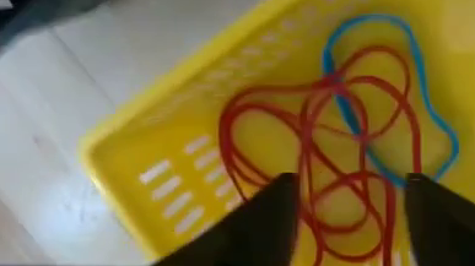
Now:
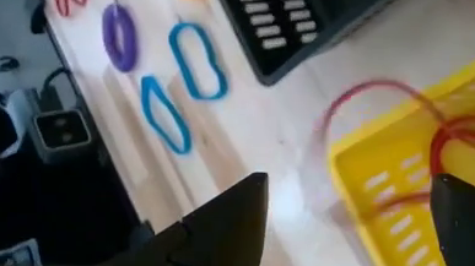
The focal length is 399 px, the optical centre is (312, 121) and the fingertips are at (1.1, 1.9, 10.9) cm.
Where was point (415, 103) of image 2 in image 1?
[182, 73]
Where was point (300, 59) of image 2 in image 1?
[31, 22]
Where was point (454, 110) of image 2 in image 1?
[237, 82]
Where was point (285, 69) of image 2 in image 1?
[5, 36]
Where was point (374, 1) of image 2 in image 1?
out of view
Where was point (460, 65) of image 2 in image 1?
[229, 24]
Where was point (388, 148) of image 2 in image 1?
[164, 133]
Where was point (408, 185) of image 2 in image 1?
[196, 173]
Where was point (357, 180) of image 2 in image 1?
[128, 176]
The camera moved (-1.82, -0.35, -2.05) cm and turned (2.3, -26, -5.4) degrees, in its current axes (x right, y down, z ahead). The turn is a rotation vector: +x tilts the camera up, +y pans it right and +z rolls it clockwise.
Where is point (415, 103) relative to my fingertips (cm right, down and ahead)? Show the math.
In image 1: (182, 73)
Lens distortion: small
Without the rotation = (182, 73) rotated by (-2.3, 26, 5.4) degrees = (372, 88)
Disparity in x = 372 - 415 = -43 px
Pixels from centre = 372 - 312 = 60 px
Depth = (focal length * move right - pixels from centre * move ahead) / disparity = (399 * (-1.82) - 60 * (-2.05)) / (-43) = (-726.18 - (-123)) / (-43) = -603.18 / (-43) = 14.0 cm
Right of the camera = (x - centre x) * depth / focal length = (415 - 312) * 14.0 / 399 = 3.6 cm
Down from the camera = (y - centre y) * depth / focal length = (103 - 121) * 14.0 / 399 = -0.6 cm
Offset = (right, down, depth) - fingertips = (3.6, -0.6, 14.0) - (1.1, 1.9, 10.9) = (2.5, -2.5, 3.1) cm
If I closed now, would that point be between the fingertips? no
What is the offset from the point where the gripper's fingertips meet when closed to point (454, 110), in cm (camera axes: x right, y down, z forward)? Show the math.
In image 1: (237, 82)
Lens distortion: small
Without the rotation = (237, 82) rotated by (-2.3, 26, 5.4) degrees = (425, 100)
Disparity in x = 425 - 454 = -29 px
Pixels from centre = 425 - 312 = 113 px
Depth = (focal length * move right - pixels from centre * move ahead) / disparity = (399 * (-1.82) - 113 * (-2.05)) / (-29) = (-726.18 - (-231.65)) / (-29) = -494.53 / (-29) = 17.1 cm
Right of the camera = (x - centre x) * depth / focal length = (454 - 312) * 17.1 / 399 = 6.1 cm
Down from the camera = (y - centre y) * depth / focal length = (110 - 121) * 17.1 / 399 = -0.5 cm
Offset = (right, down, depth) - fingertips = (6.1, -0.5, 17.1) - (1.1, 1.9, 10.9) = (5.0, -2.4, 6.2) cm
If I closed now, would that point be between the fingertips? no
